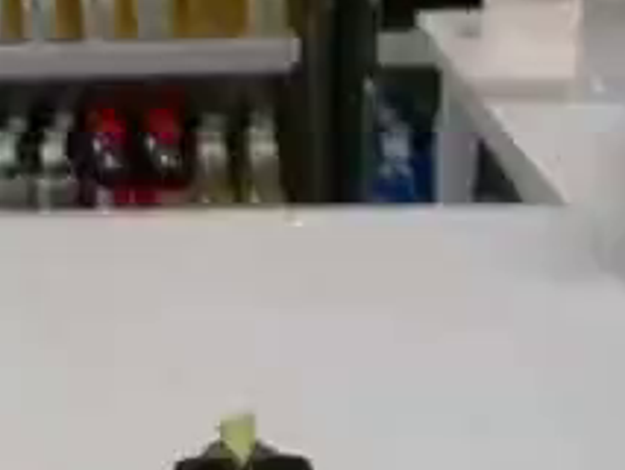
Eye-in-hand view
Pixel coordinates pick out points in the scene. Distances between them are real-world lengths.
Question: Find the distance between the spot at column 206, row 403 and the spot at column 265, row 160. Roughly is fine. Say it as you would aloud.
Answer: Thirty-eight inches.

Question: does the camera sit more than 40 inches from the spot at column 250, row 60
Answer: Yes.

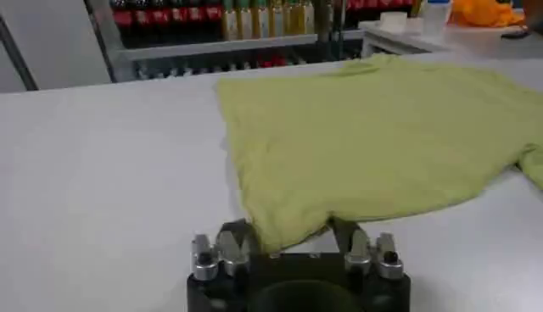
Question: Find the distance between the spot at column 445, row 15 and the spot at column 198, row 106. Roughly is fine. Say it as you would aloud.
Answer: Thirty-six inches.

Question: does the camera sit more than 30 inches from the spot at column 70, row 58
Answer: Yes.

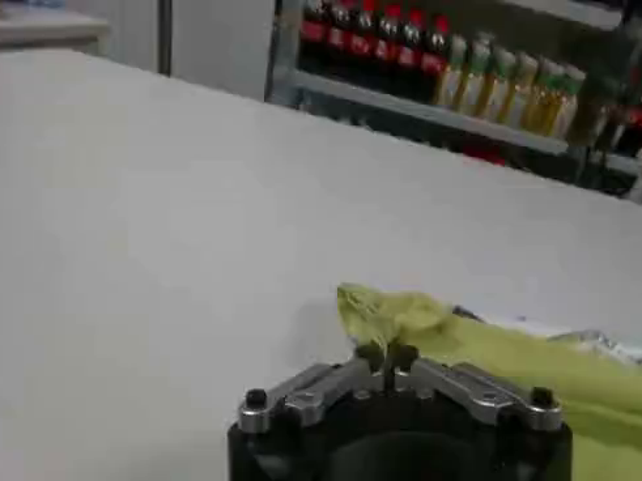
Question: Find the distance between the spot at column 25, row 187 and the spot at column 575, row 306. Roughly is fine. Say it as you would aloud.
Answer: Seventeen inches.

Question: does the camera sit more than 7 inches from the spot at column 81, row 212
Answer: Yes.

